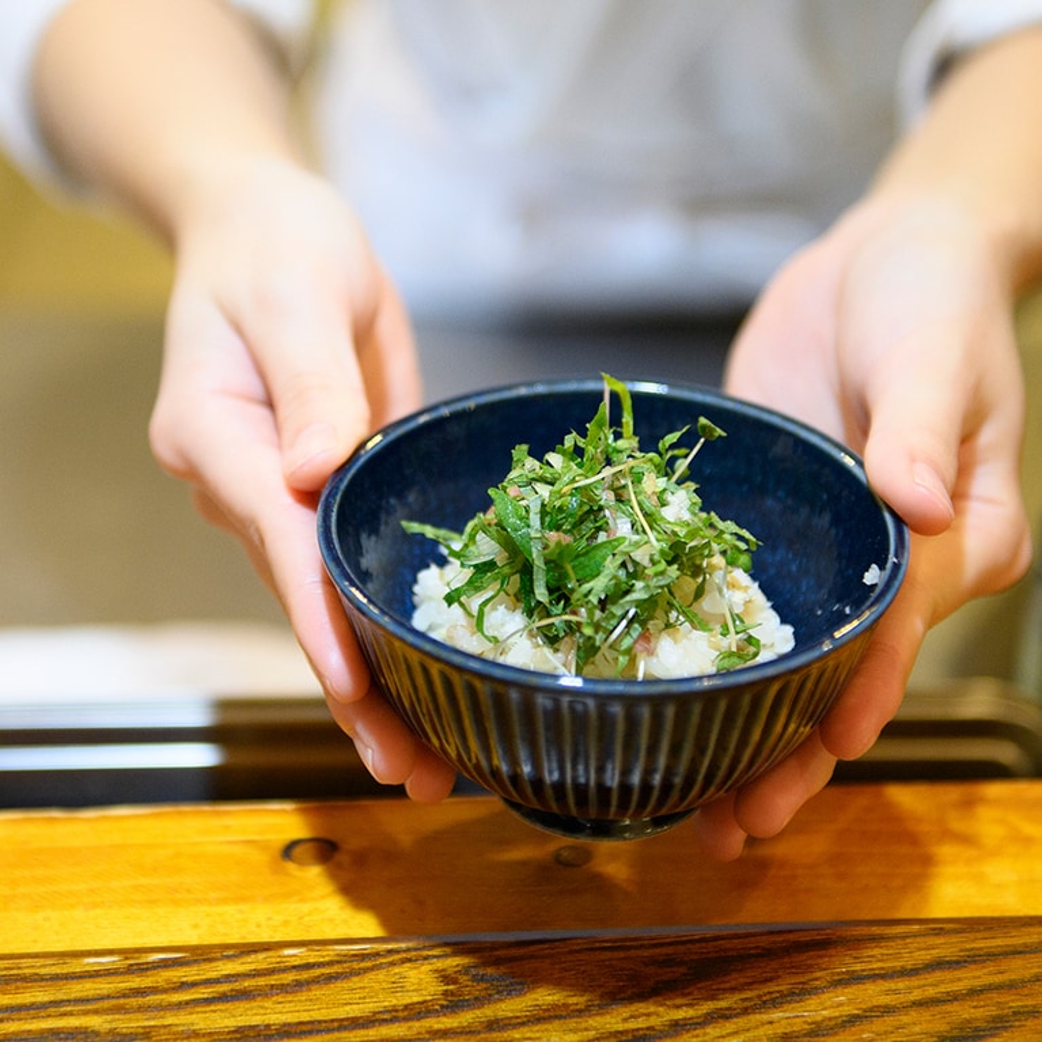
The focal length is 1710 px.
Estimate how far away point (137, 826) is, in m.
0.374
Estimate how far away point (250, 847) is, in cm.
37.0
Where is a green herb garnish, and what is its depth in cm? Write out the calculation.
Pixel: (603, 544)
Opposite edges: (405, 527), (750, 557)
Span in pixels = √((750 - 405)² + (557 - 527)²) = 346 px
True span ≈ 7.1 cm
Depth = focal length × true span / span in pixels = 1710 × 7.1 / 346 = 35.1 cm
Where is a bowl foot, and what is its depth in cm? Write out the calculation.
Pixel: (597, 823)
Opposite edges: (503, 802), (689, 817)
Span in pixels = √((689 - 503)² + (817 - 802)²) = 187 px
True span ≈ 3.8 cm
Depth = focal length × true span / span in pixels = 1710 × 3.8 / 187 = 34.7 cm
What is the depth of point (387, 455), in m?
0.377
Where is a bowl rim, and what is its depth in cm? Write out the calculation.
Pixel: (606, 684)
Opposite edges: (321, 529), (904, 573)
Span in pixels = √((904 - 321)² + (573 - 529)²) = 585 px
True span ≈ 11.1 cm
Depth = focal length × true span / span in pixels = 1710 × 11.1 / 585 = 32.4 cm
